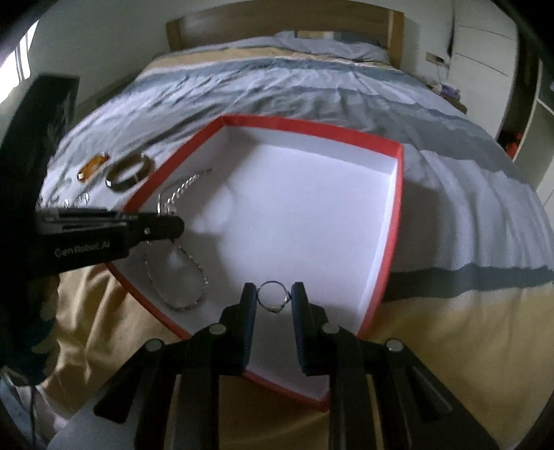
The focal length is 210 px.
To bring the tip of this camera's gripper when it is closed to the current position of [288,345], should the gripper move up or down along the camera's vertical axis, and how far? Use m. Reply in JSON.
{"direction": "down", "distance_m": 0.031}

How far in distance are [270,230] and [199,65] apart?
1250mm

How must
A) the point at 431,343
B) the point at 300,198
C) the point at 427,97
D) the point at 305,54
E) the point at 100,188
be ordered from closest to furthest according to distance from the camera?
the point at 431,343 → the point at 300,198 → the point at 100,188 → the point at 427,97 → the point at 305,54

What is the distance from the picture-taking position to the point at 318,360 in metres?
0.07

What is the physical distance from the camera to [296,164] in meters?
0.21

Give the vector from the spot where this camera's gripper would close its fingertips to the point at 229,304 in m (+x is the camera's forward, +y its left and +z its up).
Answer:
(0.005, 0.031, -0.012)

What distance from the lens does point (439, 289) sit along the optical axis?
115 millimetres

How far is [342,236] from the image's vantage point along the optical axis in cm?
15.7

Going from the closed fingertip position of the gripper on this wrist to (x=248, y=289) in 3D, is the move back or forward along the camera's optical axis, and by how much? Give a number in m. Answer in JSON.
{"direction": "back", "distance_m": 0.021}

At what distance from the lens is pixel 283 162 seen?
0.21 metres

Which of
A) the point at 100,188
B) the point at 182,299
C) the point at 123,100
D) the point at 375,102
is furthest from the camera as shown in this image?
the point at 123,100

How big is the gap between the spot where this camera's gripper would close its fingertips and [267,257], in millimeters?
31

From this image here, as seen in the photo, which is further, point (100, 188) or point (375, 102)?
point (375, 102)

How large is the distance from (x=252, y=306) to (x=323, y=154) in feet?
0.56

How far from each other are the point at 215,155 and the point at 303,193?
0.12m

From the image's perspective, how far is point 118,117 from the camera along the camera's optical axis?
0.46 m

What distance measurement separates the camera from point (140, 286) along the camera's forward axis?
0.14 metres

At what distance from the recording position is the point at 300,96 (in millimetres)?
350

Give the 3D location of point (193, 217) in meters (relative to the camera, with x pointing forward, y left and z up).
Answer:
(0.182, 0.072, 0.014)

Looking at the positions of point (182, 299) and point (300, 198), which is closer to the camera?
point (182, 299)

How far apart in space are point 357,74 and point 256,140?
2.075 ft

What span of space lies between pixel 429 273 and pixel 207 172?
23.0cm

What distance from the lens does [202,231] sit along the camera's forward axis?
0.17 meters

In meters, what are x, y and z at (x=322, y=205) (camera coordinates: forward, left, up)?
(0.176, -0.041, 0.023)

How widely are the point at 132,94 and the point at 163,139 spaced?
829mm

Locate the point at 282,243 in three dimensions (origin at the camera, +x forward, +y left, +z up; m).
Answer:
(0.159, -0.006, -0.008)

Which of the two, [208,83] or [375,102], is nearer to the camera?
[375,102]
